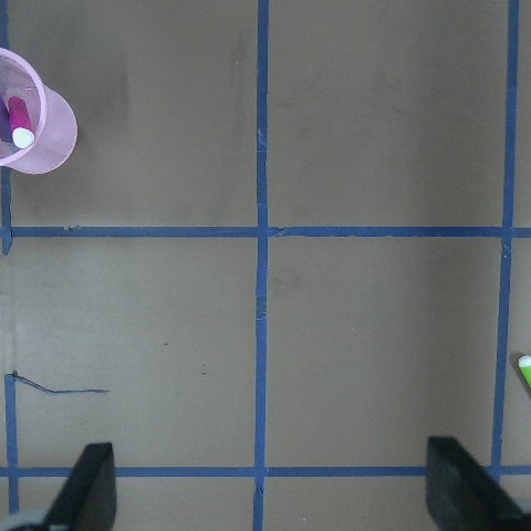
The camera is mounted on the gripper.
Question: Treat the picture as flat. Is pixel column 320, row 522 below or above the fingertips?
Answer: In the picture, pixel column 320, row 522 is below the fingertips.

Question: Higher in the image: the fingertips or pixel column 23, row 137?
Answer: In the image, pixel column 23, row 137 appears higher than the fingertips.

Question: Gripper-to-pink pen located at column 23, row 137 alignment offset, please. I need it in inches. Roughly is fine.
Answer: You'd go 7 inches left and 5 inches up.

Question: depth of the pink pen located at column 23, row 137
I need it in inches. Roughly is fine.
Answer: That's 15 inches.

